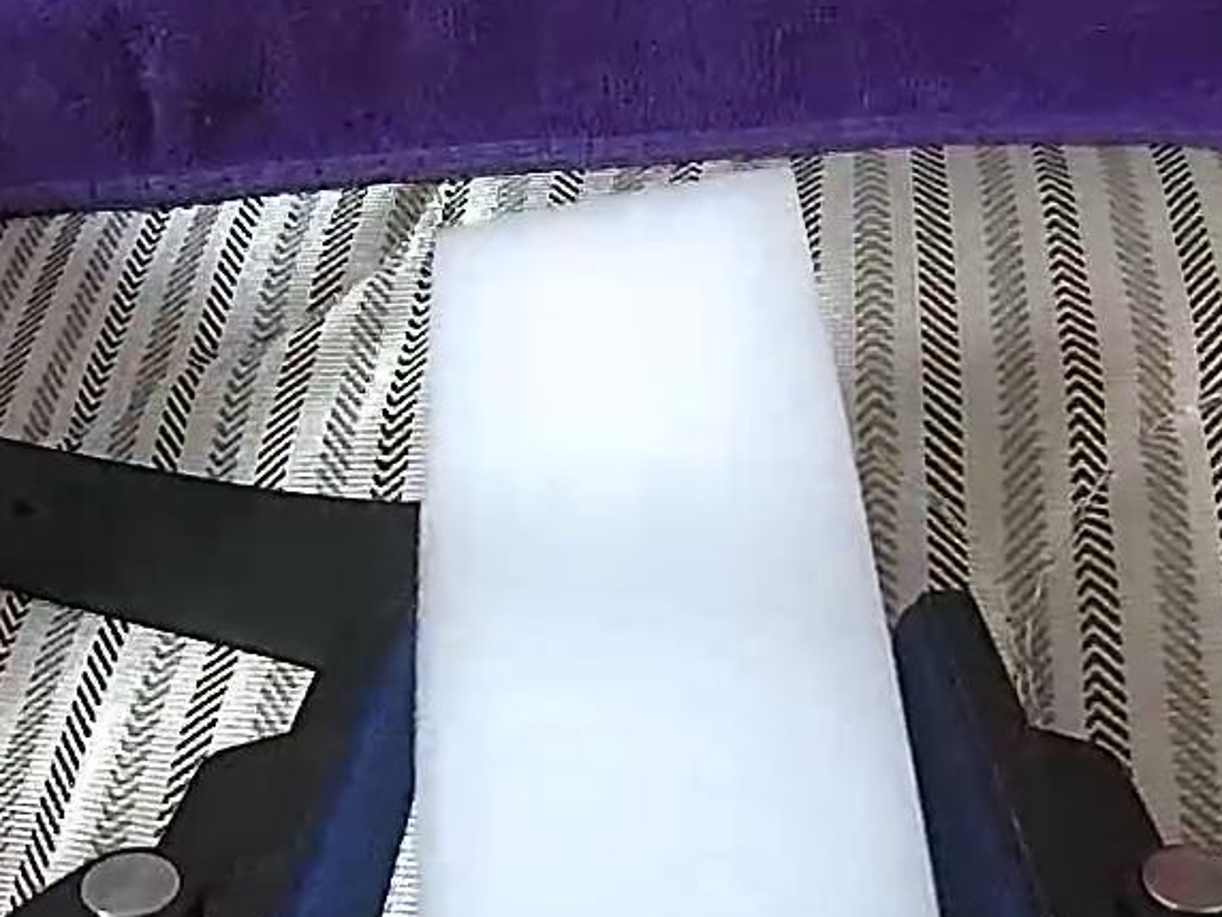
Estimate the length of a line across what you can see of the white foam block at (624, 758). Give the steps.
Actual size ≈ 3.7 cm
Edges: (417, 790), (901, 716)
Apparent size = √((901 - 417)² + (790 - 716)²) = 490 px
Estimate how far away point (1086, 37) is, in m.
0.156
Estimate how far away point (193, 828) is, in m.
0.081
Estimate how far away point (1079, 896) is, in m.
0.075
